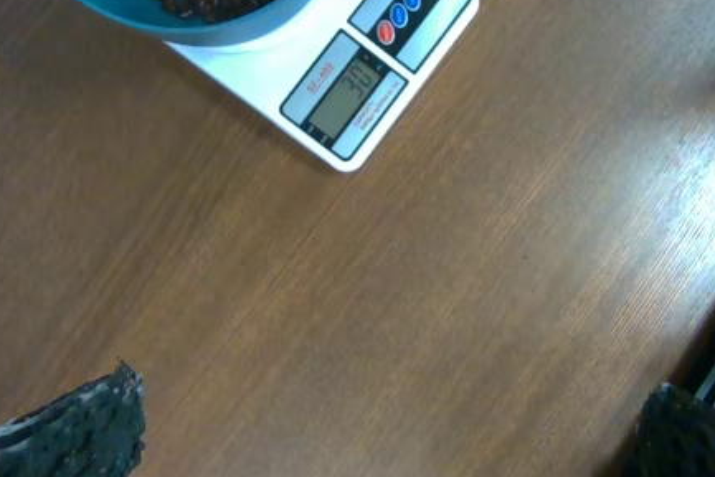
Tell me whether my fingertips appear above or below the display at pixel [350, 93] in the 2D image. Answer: Below.
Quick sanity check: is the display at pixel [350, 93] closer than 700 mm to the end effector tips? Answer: Yes.
